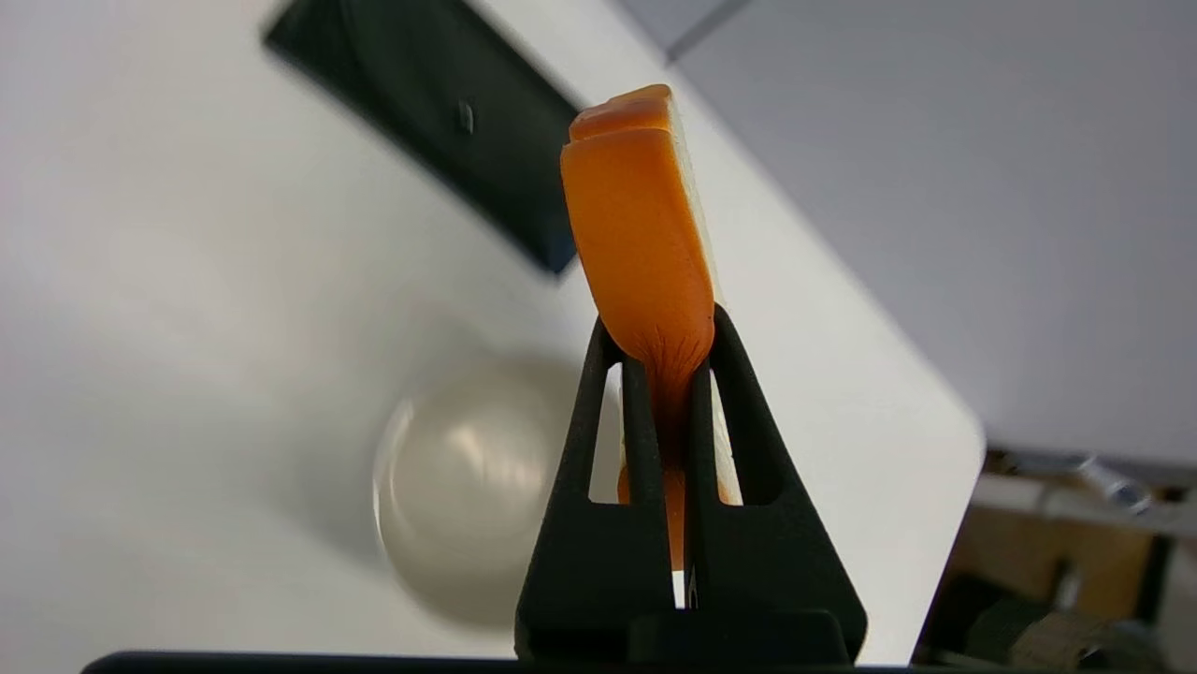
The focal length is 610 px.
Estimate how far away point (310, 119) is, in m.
0.277
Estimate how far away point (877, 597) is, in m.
0.443
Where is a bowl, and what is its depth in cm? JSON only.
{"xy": [468, 491], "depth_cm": 28.5}
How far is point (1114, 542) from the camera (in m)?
1.641
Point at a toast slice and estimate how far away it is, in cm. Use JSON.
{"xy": [641, 235], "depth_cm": 11.0}
